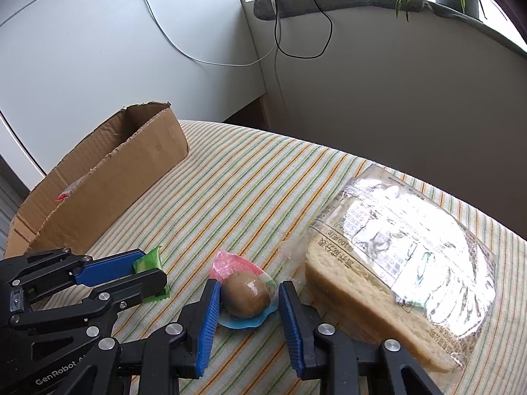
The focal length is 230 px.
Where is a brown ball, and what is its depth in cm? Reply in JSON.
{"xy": [244, 293], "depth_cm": 11.5}
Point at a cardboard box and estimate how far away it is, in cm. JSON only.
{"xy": [140, 143], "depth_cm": 18.5}
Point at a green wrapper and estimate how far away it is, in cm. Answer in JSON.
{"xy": [151, 260], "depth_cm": 15.4}
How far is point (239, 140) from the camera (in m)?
0.231
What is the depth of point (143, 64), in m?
0.325
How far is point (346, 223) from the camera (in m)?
0.103
